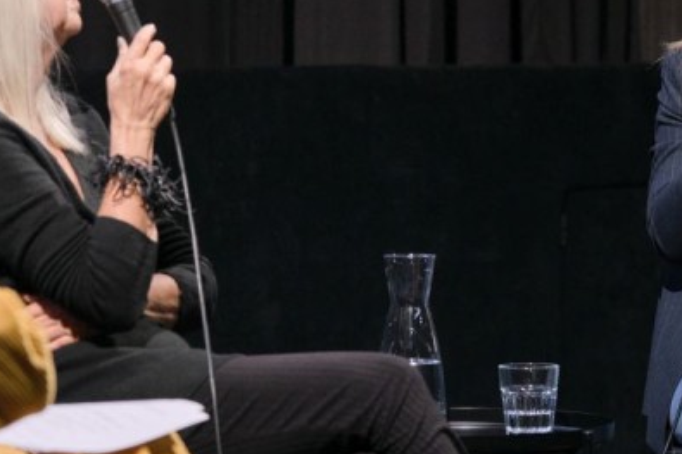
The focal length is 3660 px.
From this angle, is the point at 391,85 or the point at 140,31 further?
the point at 391,85

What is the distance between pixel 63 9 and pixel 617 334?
426 cm

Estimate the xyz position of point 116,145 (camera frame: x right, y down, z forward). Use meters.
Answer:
(-0.30, -0.11, 4.84)

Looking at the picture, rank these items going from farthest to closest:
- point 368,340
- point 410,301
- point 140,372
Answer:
point 368,340
point 410,301
point 140,372

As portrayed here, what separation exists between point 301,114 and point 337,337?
506 mm

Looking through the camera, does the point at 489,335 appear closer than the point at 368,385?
No

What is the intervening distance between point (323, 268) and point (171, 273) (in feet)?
9.28

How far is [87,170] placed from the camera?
520 cm

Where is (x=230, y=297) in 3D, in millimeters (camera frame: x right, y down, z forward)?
(-237, 152, 7851)

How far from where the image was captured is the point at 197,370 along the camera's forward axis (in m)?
4.77

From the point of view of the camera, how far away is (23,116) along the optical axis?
4.93 m

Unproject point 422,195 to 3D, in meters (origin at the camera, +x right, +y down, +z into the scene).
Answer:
(0.19, -0.07, 8.41)

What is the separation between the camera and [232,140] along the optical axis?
784cm

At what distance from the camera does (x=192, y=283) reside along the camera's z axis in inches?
208

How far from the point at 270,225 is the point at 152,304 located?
111 inches

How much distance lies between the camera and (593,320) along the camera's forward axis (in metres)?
9.12

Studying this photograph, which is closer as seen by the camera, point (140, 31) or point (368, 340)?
point (140, 31)

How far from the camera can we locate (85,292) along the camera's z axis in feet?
15.2

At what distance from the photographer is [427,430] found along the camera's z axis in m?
4.80

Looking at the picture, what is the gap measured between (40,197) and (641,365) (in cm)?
482

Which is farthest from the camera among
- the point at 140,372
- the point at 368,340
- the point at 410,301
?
the point at 368,340

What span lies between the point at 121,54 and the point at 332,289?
320 centimetres

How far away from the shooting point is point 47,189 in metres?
4.70
